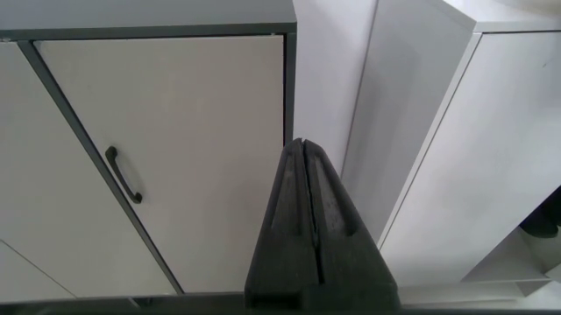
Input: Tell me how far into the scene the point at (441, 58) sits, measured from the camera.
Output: Approx. 319 millimetres.
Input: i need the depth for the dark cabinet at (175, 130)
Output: Approx. 325 millimetres.
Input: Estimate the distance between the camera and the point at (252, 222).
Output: Approx. 461 millimetres.
